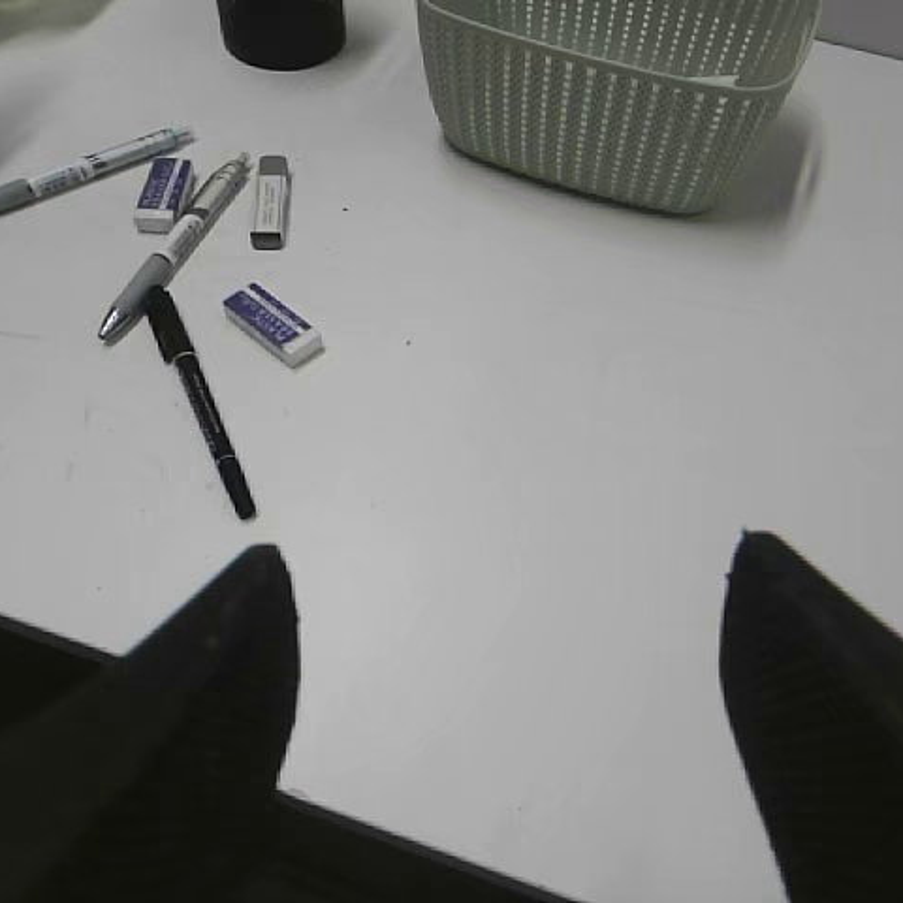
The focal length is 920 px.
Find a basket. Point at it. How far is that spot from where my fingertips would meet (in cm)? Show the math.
Where the fingertips would meet: at (516, 610), depth: about 12.1 cm
Basket: at (604, 85), depth: about 45.2 cm
Ahead = object depth - fingertip depth = 45.2 - 12.1 = 33.1 cm
Right of the fingertips: about 4.0 cm
Down from the fingertips: about -18.7 cm
Distance = sqrt(ahead^2 + right^2 + down^2) = sqrt(33.1^2 + 4.0^2 + (-18.7)^2) = 38.2 cm
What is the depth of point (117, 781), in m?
0.069
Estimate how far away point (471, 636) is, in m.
0.351
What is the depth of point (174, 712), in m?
0.080
